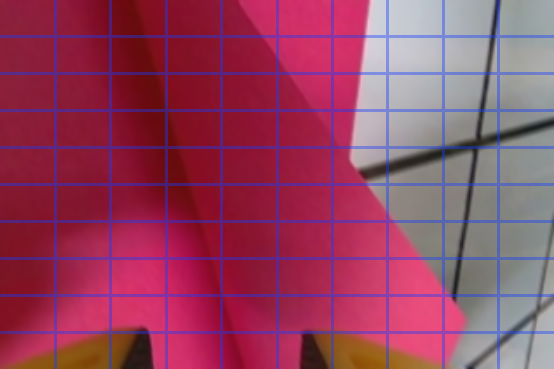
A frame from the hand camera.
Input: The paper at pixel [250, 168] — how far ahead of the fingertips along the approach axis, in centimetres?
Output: 1.8
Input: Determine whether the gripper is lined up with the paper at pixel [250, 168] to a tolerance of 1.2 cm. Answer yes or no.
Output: No.
